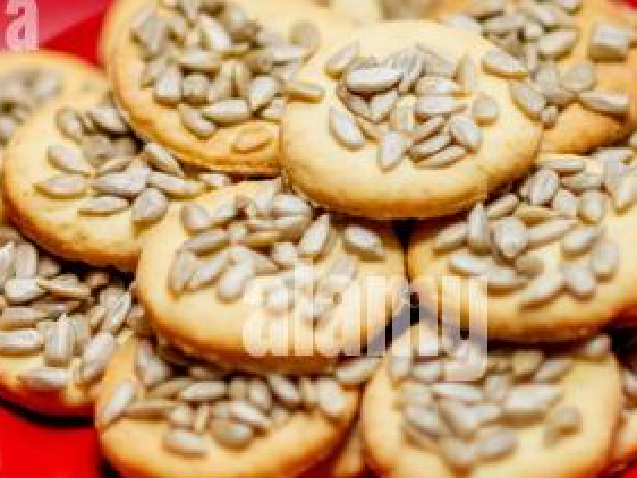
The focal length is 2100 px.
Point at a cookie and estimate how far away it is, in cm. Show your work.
Pixel: (270, 282)
Edges: (139, 272), (404, 288)
Size in the image = √((404 − 139)² + (288 − 272)²) = 265 px
Actual size ≈ 5.4 cm
Distance from the camera = focal length × actual size ÷ size in the image = 2100 × 5.4 ÷ 265 = 42.8 cm
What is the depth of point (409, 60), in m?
0.443
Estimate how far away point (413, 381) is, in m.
0.424
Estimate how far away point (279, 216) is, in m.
0.433
